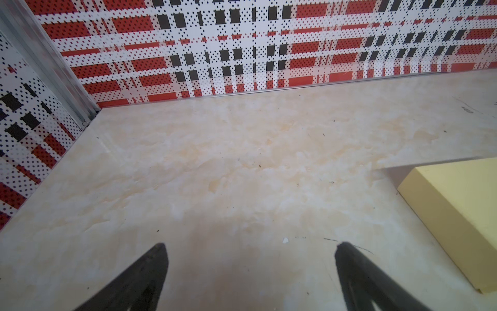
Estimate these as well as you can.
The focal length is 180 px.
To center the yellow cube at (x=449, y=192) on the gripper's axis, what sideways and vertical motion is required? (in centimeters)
20.0 to the right, 2.4 down
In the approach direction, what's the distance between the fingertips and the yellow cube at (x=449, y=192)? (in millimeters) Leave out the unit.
77
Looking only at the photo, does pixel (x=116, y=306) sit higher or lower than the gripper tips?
lower
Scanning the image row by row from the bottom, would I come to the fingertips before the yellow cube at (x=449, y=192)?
yes
